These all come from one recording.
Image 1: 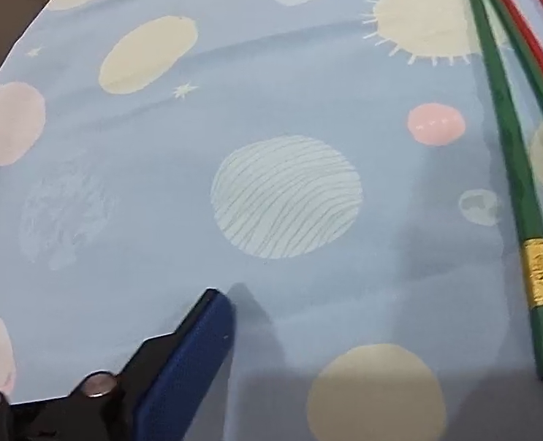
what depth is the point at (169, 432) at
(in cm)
approx. 8.5 cm

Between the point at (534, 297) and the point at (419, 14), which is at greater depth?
the point at (419, 14)

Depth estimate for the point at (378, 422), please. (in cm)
approx. 10.3 cm

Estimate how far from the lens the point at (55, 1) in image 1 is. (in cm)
approx. 26.1 cm

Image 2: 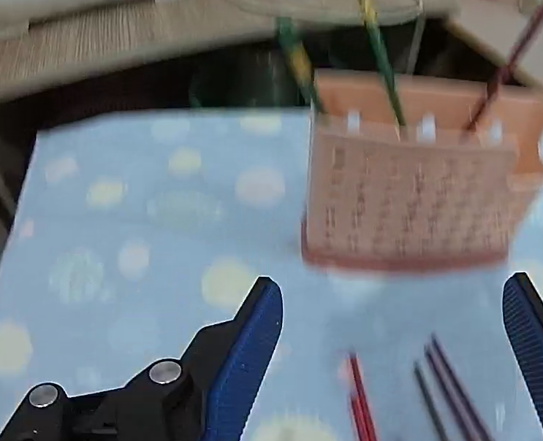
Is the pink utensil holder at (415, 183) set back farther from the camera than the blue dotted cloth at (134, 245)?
no

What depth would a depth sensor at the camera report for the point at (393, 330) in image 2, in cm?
approx. 32.8 cm

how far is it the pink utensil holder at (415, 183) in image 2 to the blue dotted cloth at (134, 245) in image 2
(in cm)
approx. 24.3 cm

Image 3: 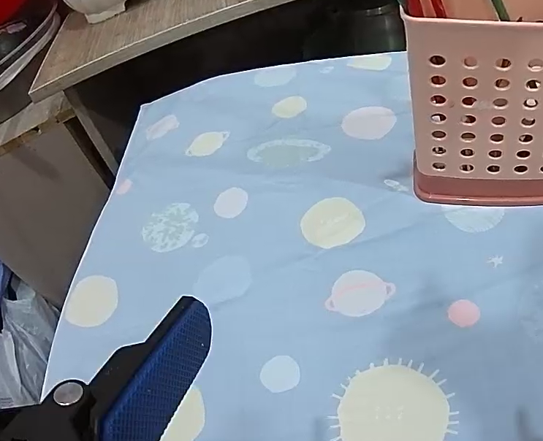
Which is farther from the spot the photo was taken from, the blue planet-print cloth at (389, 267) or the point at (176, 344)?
the blue planet-print cloth at (389, 267)

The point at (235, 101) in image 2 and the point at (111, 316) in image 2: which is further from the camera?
the point at (235, 101) in image 2

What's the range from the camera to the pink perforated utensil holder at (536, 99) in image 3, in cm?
approx. 22.1 cm

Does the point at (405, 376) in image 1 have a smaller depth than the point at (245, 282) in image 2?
yes

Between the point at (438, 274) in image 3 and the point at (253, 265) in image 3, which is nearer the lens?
the point at (438, 274) in image 3

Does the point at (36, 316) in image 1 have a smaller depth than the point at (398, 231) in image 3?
yes

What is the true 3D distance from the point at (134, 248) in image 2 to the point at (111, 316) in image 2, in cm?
approx. 6.8 cm

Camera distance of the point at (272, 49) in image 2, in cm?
approx. 72.1 cm

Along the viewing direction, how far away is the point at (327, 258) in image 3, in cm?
approx. 30.7 cm

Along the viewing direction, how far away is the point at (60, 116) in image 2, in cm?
approx. 56.8 cm

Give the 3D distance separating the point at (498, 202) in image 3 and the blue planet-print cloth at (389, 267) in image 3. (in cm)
approx. 9.3 cm

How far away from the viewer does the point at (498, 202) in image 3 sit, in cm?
approx. 28.8 cm

